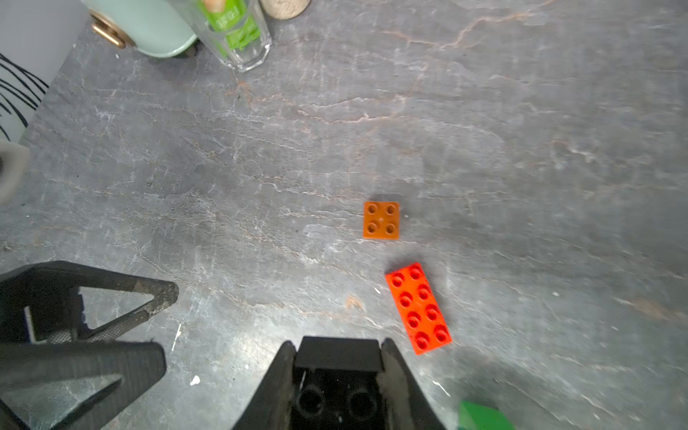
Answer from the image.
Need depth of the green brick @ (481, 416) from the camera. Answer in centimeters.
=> It's about 18.7cm away.
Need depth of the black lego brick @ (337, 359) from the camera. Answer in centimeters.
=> It's about 8.6cm away.
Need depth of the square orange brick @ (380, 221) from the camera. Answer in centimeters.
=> It's about 21.6cm away.
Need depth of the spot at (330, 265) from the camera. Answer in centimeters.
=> It's about 23.6cm away.
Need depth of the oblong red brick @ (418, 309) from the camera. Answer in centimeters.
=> It's about 20.2cm away.
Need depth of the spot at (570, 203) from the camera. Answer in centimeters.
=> It's about 21.4cm away.
